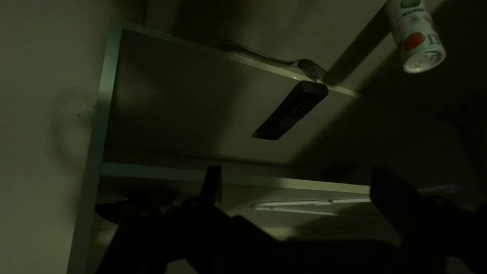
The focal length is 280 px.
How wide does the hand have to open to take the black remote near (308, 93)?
4.8 cm

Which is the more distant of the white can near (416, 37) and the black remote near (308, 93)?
The black remote

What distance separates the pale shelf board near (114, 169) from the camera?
26.6 cm

